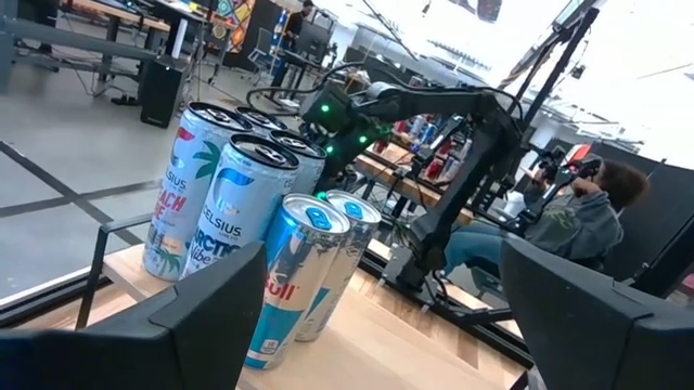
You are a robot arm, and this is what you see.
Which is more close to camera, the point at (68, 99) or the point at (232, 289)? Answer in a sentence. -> The point at (232, 289) sits closer.
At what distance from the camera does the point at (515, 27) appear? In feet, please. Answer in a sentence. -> The point at (515, 27) sits about 14.5 ft away.
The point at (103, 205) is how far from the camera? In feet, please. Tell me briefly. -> Depth: 6.5 ft.
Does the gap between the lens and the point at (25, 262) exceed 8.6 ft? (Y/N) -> N
